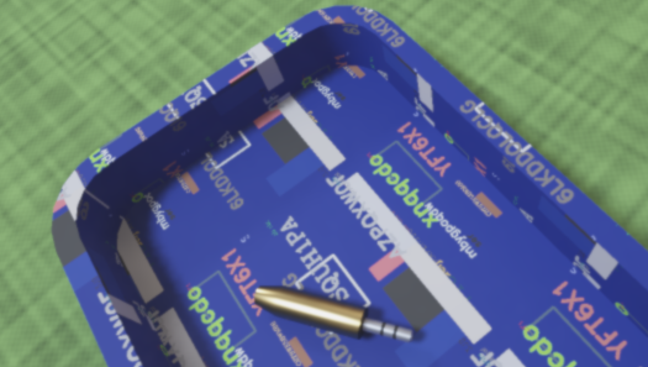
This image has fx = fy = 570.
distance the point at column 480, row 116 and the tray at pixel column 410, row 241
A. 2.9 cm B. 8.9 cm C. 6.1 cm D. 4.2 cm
D
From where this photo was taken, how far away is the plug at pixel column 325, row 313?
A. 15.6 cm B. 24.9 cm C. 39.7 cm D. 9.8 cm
A
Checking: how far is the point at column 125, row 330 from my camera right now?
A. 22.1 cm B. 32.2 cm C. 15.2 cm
C
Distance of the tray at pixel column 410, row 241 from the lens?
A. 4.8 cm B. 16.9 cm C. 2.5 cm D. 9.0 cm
B
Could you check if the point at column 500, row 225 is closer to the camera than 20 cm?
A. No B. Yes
B
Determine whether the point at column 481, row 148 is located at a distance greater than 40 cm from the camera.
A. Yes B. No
B
